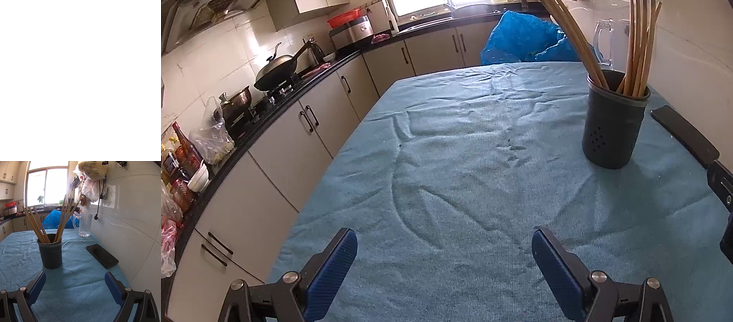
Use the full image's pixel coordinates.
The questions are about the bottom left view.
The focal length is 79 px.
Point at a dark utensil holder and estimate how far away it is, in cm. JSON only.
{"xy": [51, 253], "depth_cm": 22.7}
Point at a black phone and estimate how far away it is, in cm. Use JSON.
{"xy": [102, 255], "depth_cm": 33.0}
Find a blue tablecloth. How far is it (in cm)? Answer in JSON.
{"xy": [76, 290], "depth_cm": 20.1}
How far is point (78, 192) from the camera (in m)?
1.249
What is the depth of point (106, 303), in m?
0.163
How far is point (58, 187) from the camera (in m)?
1.513
